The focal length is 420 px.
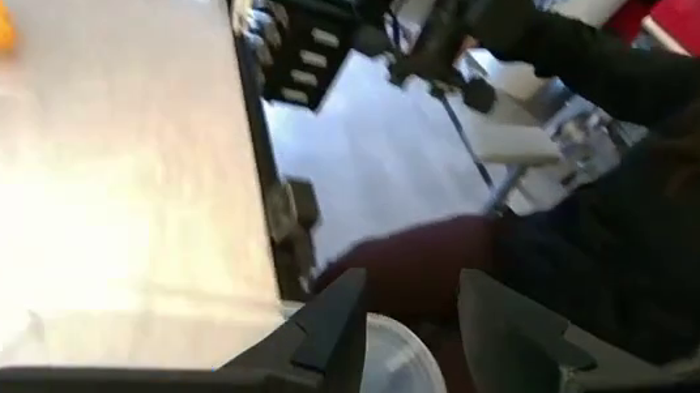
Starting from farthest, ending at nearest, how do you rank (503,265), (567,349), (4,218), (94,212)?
(503,265) → (94,212) → (4,218) → (567,349)

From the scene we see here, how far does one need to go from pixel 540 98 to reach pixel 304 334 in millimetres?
3162

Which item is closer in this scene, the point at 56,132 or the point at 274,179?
the point at 56,132

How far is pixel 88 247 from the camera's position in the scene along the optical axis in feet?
1.033

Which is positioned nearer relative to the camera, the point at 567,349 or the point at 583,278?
the point at 567,349

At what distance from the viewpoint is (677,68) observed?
22.90 inches

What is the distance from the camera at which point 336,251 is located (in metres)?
1.478

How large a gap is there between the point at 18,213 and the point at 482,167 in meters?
2.233

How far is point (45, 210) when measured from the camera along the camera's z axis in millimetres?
316

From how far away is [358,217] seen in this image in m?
1.631

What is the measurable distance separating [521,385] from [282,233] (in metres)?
0.317

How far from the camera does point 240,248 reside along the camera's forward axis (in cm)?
37.3

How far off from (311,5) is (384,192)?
1.174 metres

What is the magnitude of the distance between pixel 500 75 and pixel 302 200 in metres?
2.950

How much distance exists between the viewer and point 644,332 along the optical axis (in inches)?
21.95

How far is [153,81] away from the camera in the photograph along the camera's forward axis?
448mm

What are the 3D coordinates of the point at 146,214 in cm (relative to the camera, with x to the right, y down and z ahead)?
(-16.7, 1.5, 35.2)

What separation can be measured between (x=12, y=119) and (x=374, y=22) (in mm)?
538

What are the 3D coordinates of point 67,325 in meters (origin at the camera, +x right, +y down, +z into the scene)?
(-0.186, 0.085, 0.277)

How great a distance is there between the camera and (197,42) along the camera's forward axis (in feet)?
1.711

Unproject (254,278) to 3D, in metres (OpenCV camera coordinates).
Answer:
(-0.082, 0.070, 0.360)

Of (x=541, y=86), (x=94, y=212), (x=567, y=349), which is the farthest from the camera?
(x=541, y=86)

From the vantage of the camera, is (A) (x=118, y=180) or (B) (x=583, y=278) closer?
(A) (x=118, y=180)
